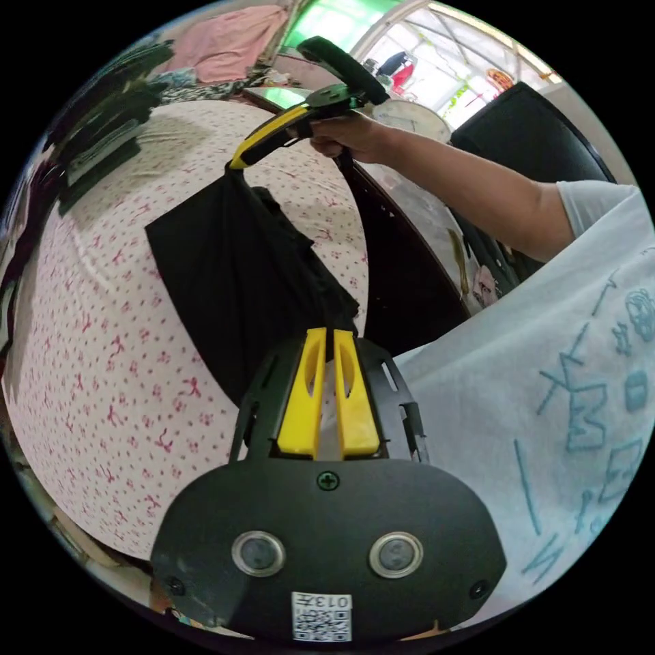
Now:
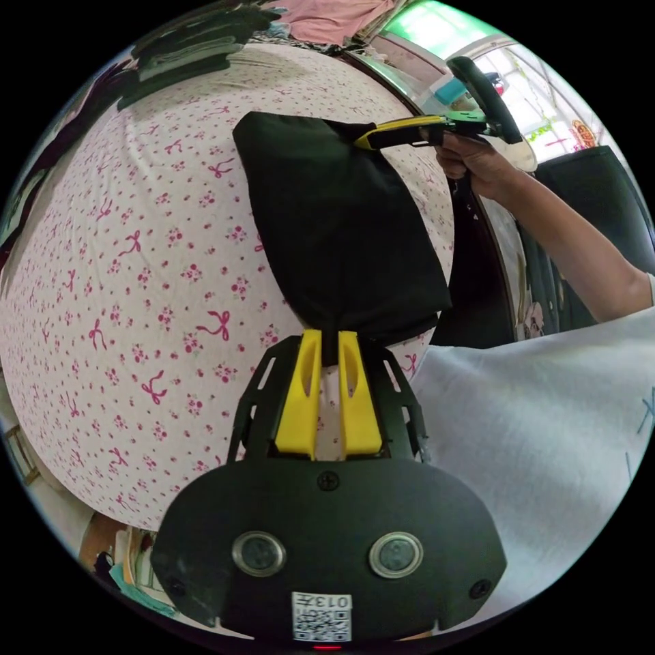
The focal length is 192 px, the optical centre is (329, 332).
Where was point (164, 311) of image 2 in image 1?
[154, 388]
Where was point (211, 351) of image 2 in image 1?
[192, 406]
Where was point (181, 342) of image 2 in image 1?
[172, 406]
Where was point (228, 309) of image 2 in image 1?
[195, 375]
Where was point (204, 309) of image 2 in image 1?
[179, 380]
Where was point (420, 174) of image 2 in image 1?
[322, 202]
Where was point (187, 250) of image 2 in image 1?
[155, 342]
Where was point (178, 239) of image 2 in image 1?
[147, 336]
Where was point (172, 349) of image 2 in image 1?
[168, 412]
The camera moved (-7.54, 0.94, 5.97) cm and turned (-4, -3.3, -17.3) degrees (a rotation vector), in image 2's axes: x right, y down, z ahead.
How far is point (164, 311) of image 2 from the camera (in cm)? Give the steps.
Match in image 1: (154, 388)
Lens distortion: too large to triangulate
Estimated depth ≈ 13.2 cm
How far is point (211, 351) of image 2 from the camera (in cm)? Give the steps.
Match in image 1: (192, 406)
Lens distortion: too large to triangulate
Estimated depth ≈ 14.9 cm
